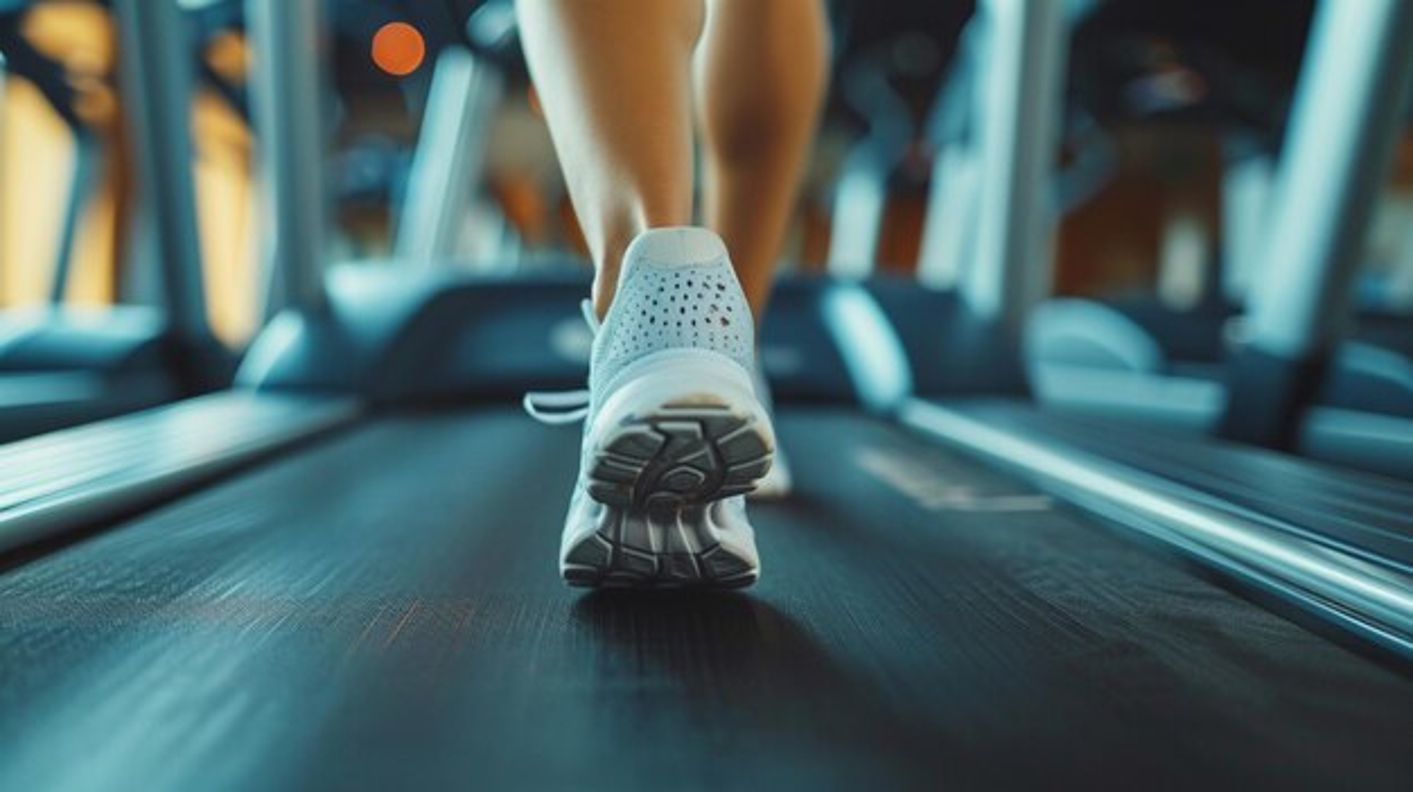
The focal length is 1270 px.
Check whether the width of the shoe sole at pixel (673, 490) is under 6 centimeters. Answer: No
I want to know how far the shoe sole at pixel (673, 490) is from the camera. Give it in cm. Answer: 59.1 centimeters
